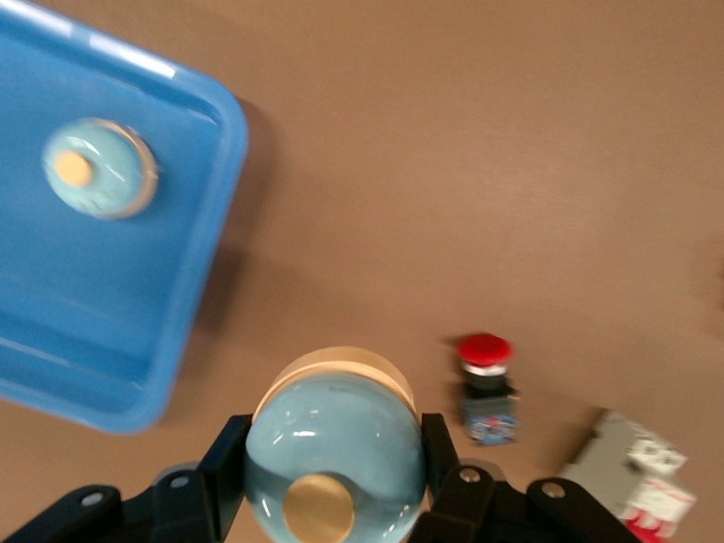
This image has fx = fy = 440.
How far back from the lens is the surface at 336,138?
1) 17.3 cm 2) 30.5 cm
2
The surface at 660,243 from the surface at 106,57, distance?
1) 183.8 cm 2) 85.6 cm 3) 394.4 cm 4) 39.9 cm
4
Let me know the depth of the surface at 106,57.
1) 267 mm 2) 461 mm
1
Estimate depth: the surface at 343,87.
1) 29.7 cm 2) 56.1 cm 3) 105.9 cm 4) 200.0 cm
1
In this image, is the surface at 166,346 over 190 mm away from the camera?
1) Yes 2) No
1
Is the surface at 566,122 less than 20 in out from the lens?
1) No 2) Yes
2
